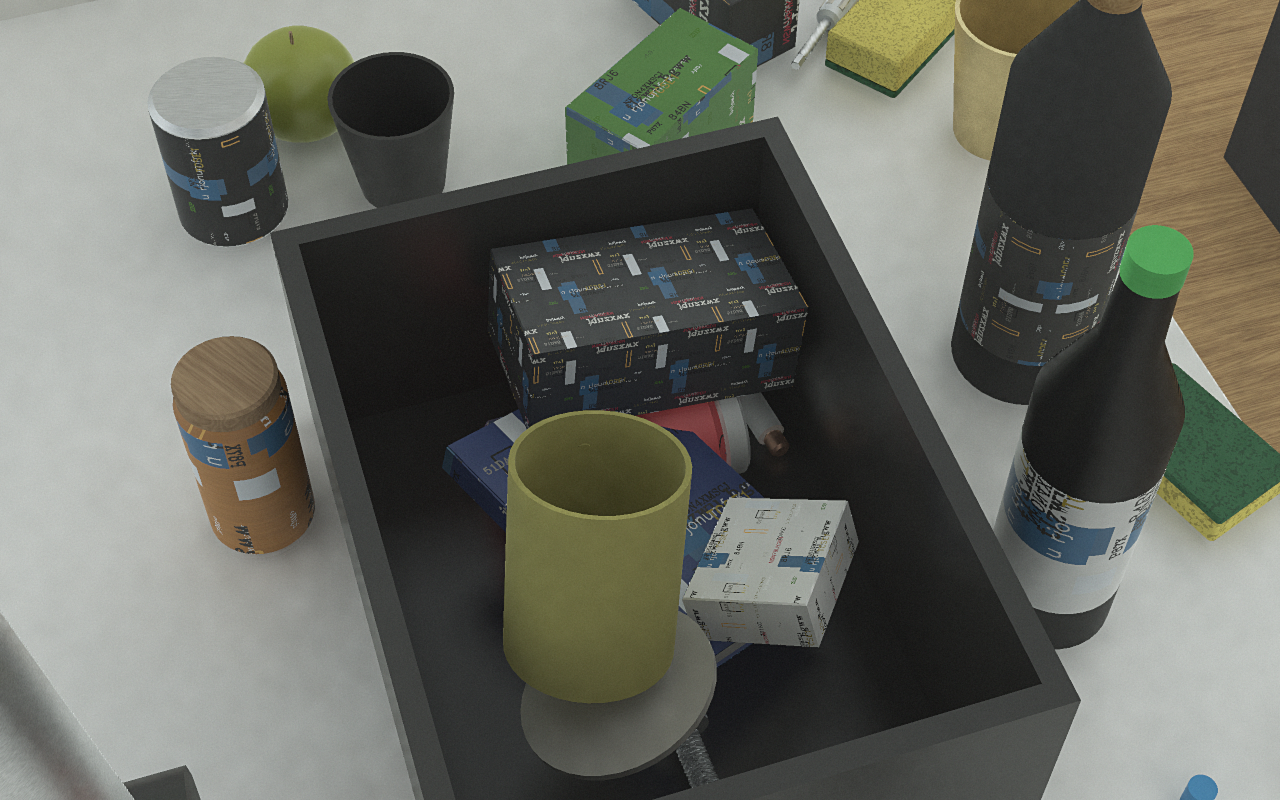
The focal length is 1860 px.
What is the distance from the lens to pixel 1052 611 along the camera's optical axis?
1034 millimetres

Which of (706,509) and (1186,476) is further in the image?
(1186,476)

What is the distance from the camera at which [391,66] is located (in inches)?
49.25

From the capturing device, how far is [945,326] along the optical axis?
121.1 cm

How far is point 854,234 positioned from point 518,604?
18.58 inches

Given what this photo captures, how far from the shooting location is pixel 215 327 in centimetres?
120.9

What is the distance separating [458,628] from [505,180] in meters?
0.258

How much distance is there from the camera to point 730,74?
1.249 metres

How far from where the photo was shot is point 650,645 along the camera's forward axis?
893 mm

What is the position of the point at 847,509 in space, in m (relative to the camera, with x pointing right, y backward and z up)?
(0.110, -0.982, -0.058)

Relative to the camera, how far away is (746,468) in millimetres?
1105

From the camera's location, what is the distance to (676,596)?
89.8 cm

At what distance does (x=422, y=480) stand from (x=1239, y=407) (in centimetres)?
147.2

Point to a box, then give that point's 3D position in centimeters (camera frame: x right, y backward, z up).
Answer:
[645, 317], at (0.3, -103.0, 4.6)

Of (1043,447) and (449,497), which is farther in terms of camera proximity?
(449,497)

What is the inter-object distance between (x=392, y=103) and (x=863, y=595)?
0.474 meters

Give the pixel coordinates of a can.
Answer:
(219, 150)

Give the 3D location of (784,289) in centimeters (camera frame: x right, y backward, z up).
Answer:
(8.2, -105.5, 6.3)

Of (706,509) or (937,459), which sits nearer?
(937,459)
